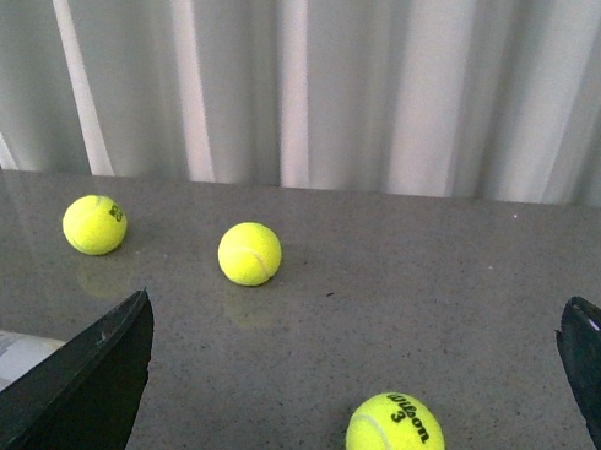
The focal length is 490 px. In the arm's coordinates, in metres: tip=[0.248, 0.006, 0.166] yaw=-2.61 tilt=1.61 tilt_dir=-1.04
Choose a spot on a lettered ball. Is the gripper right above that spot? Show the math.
Lettered ball: pixel (394, 438)
Spot straight below the gripper: below the picture
Gap right in the picture: about 0.042 m
Gap up in the picture: about 0.124 m
Picture right, in the arm's axes = (cos(yaw), sin(yaw)) = (cos(-2.61), sin(-2.61)) = (-0.862, -0.507)
Picture up, in the arm's axes = (-sin(yaw), cos(yaw)) = (0.507, -0.862)
Move = gap right * picture right + gap up * picture up = 0.042 * (-0.862, -0.507) + 0.124 * (0.507, -0.862) = (0.027, -0.128) m
Goal = tip + move = (0.248, 0.006) + (0.027, -0.128) = (0.275, -0.122) m
Distance to move = sqrt(0.027^2 + (-0.128)^2) = 0.131 m
Lined up (within 0.02 m)? 0.131 >= 0.02, so no
